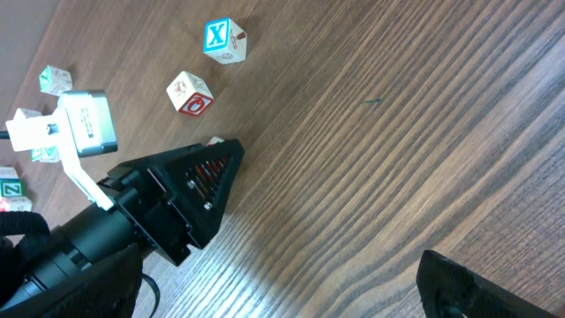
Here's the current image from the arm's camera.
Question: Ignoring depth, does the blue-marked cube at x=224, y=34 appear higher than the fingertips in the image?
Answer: Yep.

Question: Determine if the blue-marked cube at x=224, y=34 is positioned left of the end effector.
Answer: Yep.

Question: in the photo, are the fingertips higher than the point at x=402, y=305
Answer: Yep.

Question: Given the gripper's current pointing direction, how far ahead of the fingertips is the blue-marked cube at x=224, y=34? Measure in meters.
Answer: Around 0.212 m forward.

